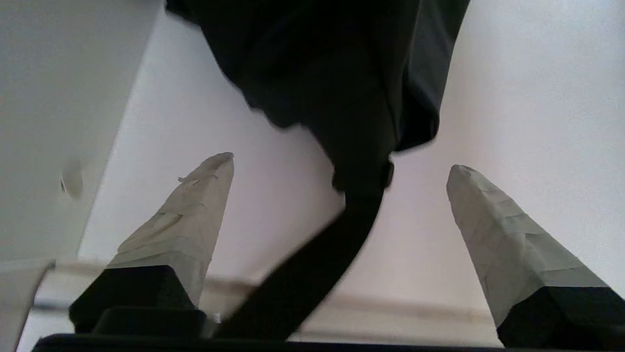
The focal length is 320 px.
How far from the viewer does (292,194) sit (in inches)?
9.82

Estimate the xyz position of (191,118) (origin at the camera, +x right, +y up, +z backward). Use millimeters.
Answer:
(-91, 47, -236)

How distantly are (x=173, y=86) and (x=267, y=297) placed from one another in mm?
170

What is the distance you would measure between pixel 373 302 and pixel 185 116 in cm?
20.7

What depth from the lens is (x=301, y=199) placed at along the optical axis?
0.823ft

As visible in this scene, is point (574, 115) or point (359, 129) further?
point (574, 115)

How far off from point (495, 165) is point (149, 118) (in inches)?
12.61

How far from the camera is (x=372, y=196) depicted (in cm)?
25.1

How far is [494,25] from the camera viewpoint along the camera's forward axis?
36.5 cm

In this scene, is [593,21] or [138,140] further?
[593,21]

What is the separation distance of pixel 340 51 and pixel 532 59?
1.037ft

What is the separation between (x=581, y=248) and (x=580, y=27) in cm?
29.5

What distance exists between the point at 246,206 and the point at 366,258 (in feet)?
0.35

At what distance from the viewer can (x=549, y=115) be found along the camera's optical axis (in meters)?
0.36

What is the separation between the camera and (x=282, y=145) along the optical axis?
0.25 m

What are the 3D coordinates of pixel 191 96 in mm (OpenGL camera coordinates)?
(-93, 64, -239)

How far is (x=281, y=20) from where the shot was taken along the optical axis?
0.17 meters

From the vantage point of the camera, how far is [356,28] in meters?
0.18

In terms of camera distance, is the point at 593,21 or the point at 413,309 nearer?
the point at 413,309

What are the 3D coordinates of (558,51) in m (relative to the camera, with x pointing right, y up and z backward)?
(0.307, 0.162, -0.392)

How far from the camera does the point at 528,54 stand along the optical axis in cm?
37.3
